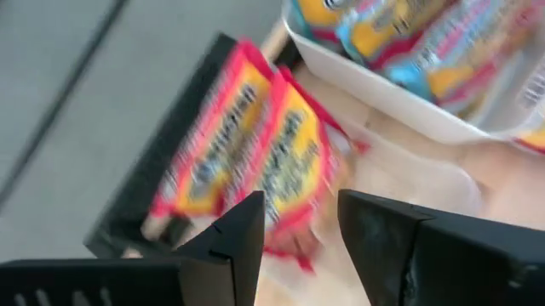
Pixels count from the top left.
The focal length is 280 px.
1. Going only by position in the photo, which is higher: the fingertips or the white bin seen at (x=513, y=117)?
the white bin seen at (x=513, y=117)
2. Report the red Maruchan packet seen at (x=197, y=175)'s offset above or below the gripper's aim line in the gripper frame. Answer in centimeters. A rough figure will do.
down by 2
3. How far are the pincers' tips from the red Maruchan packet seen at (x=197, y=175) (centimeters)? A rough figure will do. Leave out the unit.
10
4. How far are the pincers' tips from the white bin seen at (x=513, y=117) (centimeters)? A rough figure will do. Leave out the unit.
22
